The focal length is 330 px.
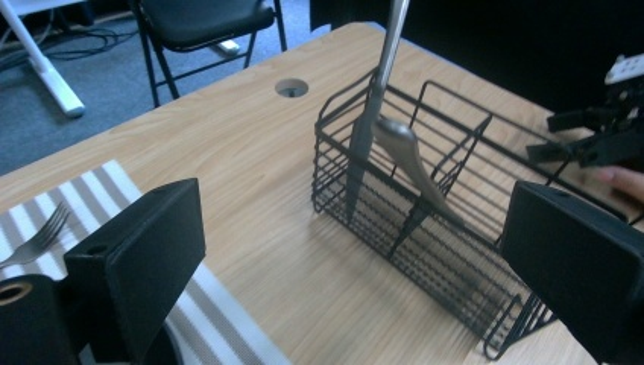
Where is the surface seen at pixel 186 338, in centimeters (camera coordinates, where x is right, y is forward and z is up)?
(-10.9, 26.3, -12.5)

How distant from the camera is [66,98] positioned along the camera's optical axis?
51.39 inches

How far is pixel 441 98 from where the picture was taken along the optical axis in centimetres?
48.9

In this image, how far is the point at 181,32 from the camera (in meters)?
0.916

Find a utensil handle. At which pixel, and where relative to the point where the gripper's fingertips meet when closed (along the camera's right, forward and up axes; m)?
(413, 163), offset (0.029, 0.026, 0.016)

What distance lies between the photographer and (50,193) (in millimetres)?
345

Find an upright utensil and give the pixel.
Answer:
(371, 114)

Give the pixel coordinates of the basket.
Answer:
[439,234]

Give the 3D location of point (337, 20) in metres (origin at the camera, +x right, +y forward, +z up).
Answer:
(0.073, 1.509, 0.745)

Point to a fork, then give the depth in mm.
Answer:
(38, 242), 304 mm

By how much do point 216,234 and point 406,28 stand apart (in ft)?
4.776

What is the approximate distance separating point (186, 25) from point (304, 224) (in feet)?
2.806

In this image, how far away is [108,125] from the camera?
1.294 metres

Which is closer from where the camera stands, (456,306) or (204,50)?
(456,306)

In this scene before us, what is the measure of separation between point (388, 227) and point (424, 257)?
4.6 cm

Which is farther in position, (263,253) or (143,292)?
(263,253)

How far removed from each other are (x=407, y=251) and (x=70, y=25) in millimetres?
2153

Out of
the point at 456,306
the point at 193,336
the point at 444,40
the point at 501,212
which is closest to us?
the point at 193,336

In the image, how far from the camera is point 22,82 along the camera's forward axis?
4.693 ft

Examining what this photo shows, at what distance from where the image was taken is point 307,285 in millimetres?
297

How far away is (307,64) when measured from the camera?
529mm
